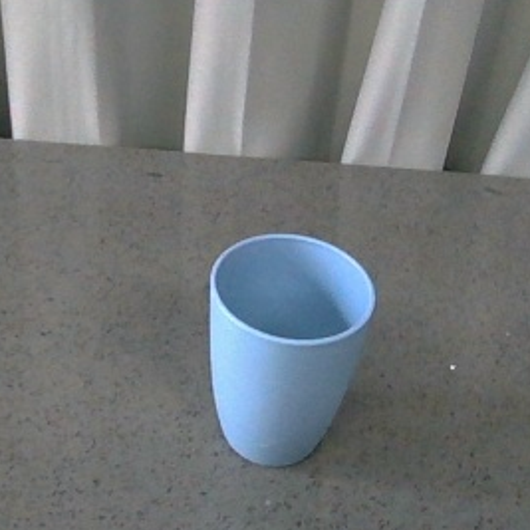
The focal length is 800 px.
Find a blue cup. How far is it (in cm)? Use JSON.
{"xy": [286, 346], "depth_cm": 34.8}
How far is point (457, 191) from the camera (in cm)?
64.0
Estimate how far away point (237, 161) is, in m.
0.68
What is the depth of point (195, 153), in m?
0.68
